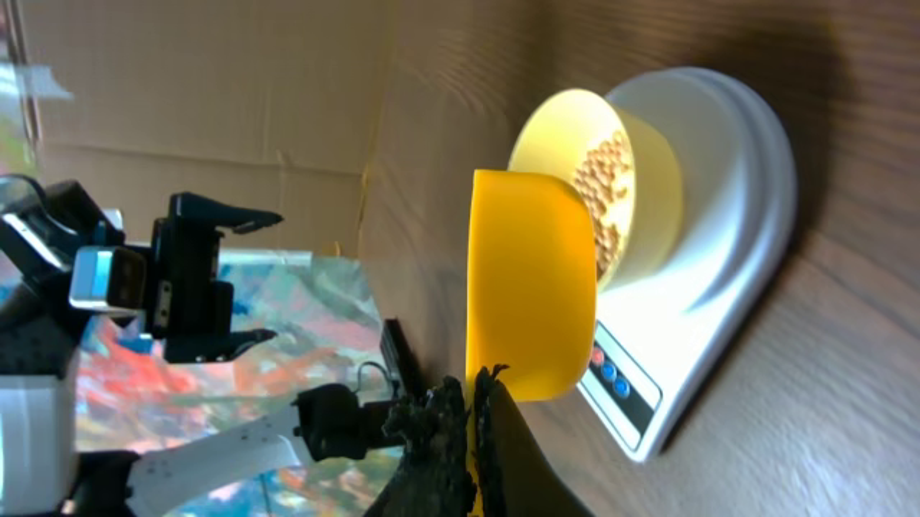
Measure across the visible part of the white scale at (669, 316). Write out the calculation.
Physical size ≈ 19.4 cm
Opposite edges: (675, 423), (708, 71)
Size in pixels = √((708 − 675)² + (423 − 71)²) = 354 px
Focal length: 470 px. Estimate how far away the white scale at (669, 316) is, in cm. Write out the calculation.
Distance from the camera = focal length × physical size ÷ size in pixels = 470 × 19.4 ÷ 354 = 25.8 cm
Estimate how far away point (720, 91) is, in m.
0.225
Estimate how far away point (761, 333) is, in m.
0.235
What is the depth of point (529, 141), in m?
0.293
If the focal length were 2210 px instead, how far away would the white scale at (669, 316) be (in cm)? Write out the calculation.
Distance from the camera = focal length × physical size ÷ size in pixels = 2210 × 19.4 ÷ 354 = 121.1 cm
